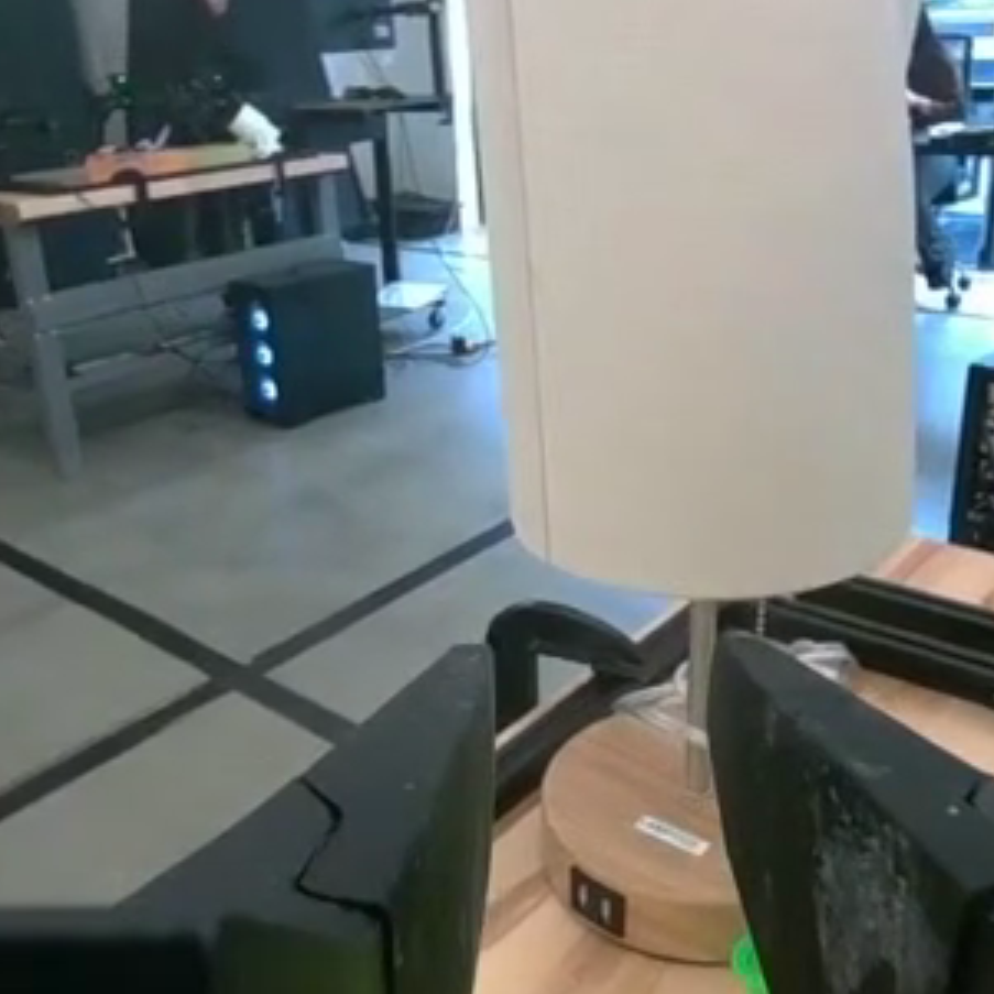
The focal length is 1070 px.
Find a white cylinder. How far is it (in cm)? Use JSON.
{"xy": [695, 18], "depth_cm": 30.3}
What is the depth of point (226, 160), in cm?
353.3
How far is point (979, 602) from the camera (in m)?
0.683
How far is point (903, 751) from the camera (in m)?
0.079
